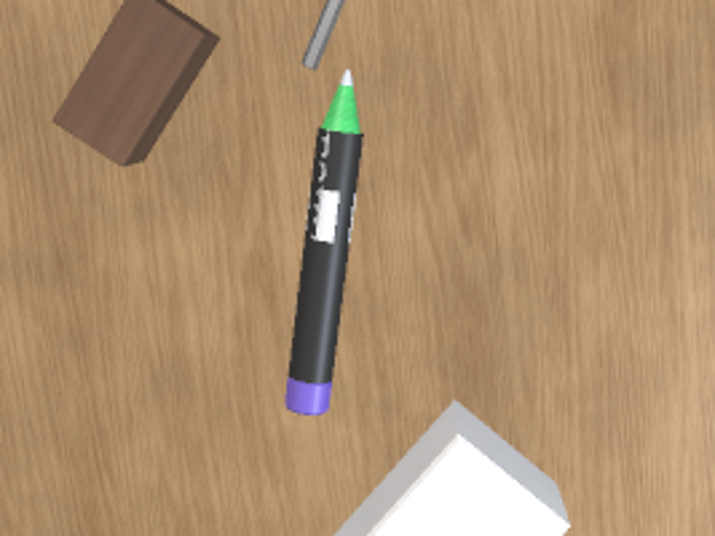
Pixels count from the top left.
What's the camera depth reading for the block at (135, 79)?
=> Somewhere near 347 mm.
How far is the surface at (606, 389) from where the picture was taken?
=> It's roughly 383 mm from the lens.
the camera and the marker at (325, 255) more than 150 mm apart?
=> yes
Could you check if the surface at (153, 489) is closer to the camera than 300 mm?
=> no
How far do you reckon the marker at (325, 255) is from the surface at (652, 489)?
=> ~145 mm
